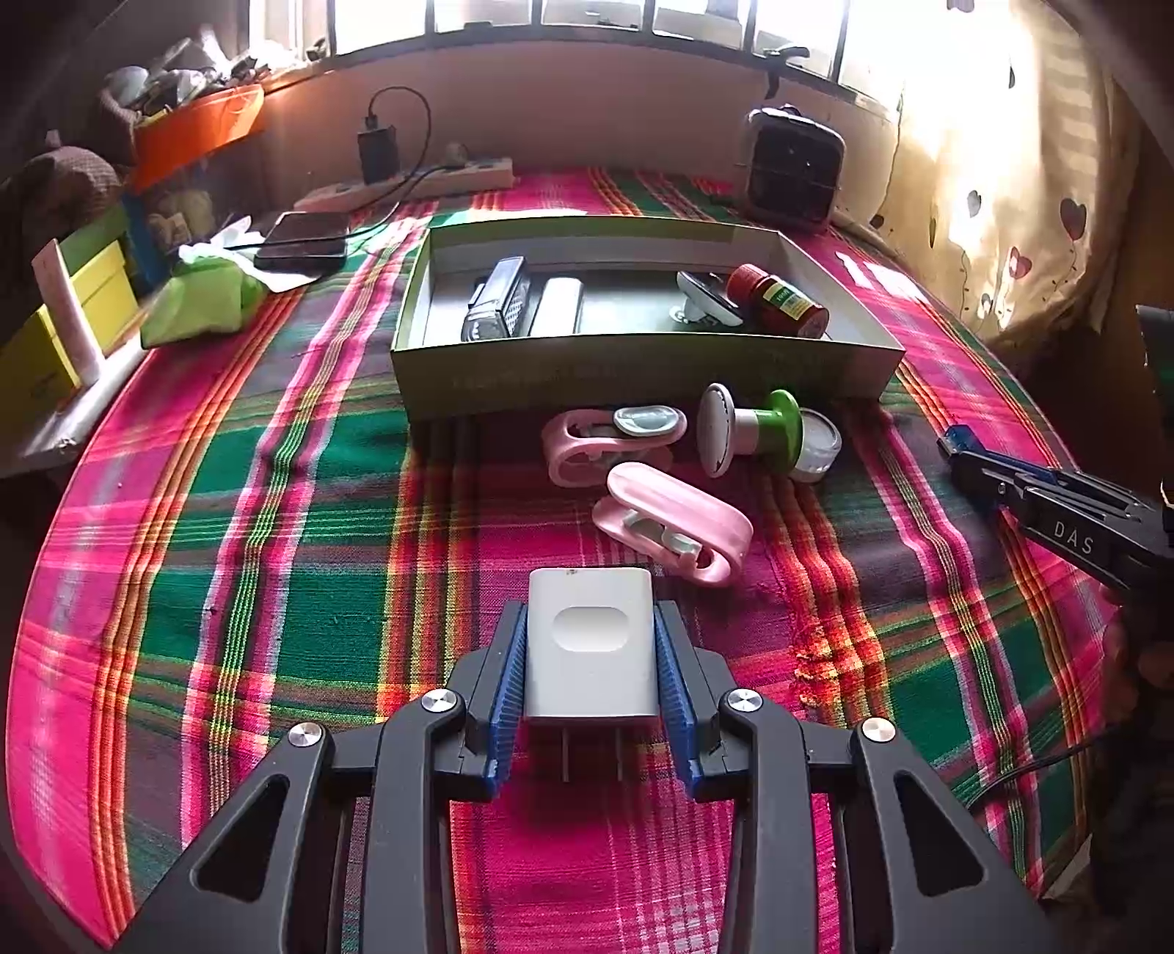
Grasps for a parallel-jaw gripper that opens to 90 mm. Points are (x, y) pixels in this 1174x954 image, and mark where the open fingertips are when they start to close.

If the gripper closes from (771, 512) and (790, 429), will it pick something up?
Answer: No

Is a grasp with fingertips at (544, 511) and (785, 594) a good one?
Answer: Yes

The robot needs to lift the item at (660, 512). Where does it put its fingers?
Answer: [[624, 597], [680, 476]]

